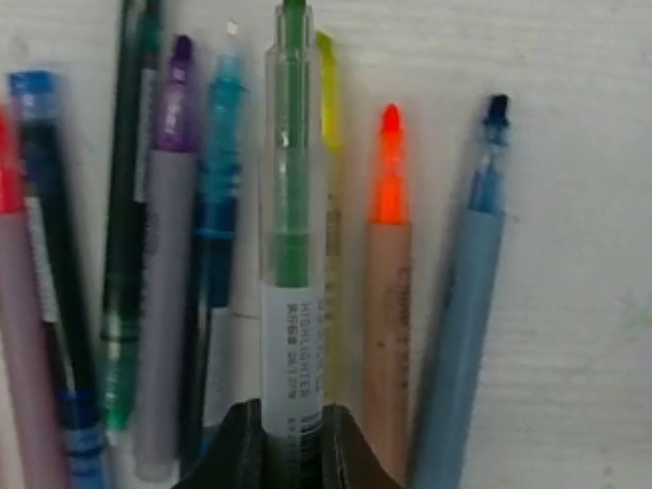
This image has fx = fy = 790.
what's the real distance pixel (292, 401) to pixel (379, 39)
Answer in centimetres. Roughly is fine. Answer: 9 centimetres
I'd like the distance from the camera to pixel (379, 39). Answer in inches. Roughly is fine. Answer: 7 inches
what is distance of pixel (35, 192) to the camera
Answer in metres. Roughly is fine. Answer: 0.18 metres
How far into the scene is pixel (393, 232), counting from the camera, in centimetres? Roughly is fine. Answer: 18 centimetres
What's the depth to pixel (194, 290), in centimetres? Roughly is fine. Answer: 18 centimetres
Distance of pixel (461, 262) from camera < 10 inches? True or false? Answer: true
